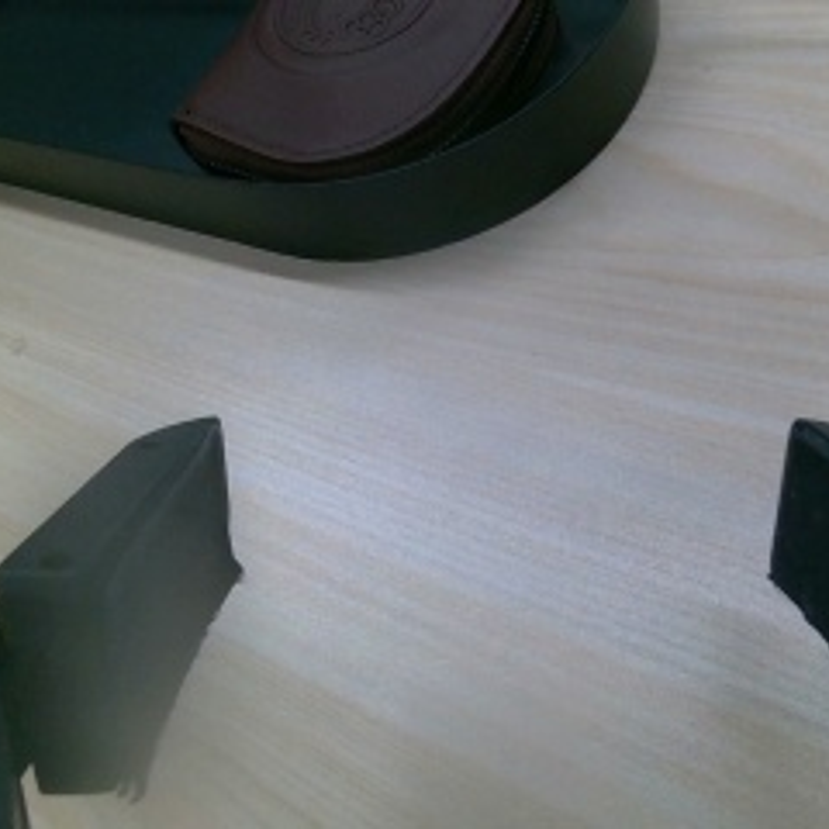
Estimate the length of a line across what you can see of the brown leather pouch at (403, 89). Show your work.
Physical span ≈ 9.2 cm
Opposite edges: (191, 89), (526, 89)
Span in the image = 526 - 191 = 335 px
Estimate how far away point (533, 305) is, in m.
0.180
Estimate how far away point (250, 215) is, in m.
0.195
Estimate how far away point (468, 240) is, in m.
0.194
